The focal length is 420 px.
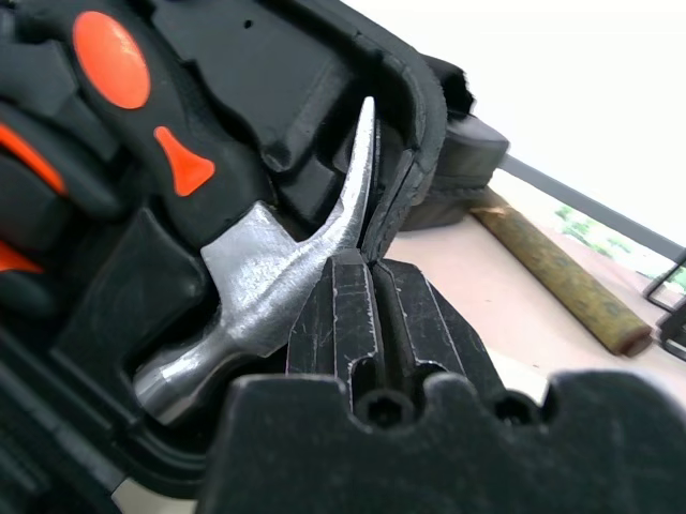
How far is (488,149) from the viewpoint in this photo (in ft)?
1.262

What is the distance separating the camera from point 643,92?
627 millimetres

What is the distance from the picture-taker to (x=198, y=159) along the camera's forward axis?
135mm

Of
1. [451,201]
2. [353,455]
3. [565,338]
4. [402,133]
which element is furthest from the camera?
[451,201]

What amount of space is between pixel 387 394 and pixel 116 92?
0.450ft

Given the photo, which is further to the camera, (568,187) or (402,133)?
(568,187)

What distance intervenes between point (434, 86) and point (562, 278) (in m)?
0.297

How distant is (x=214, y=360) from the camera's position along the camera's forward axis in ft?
0.414

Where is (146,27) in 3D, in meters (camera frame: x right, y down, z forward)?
(-0.067, -0.080, 0.147)

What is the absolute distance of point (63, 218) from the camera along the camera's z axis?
5.69 inches

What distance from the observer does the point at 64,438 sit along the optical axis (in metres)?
0.128

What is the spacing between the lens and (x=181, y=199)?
135 millimetres

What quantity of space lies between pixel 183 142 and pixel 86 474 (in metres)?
0.105

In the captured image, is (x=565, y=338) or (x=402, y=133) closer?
(x=402, y=133)

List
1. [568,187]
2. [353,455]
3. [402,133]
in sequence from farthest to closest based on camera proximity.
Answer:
[568,187] → [402,133] → [353,455]

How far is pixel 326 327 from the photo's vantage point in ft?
0.240

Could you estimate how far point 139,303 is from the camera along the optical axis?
135 mm

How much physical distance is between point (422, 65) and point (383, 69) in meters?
0.011

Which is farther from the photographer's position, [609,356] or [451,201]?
[451,201]

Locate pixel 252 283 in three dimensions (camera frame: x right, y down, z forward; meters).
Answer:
(-0.025, 0.008, 0.124)

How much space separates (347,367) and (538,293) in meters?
0.340

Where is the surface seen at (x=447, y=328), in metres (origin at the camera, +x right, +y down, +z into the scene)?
(0.019, 0.013, 0.074)

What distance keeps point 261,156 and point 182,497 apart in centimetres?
10.8
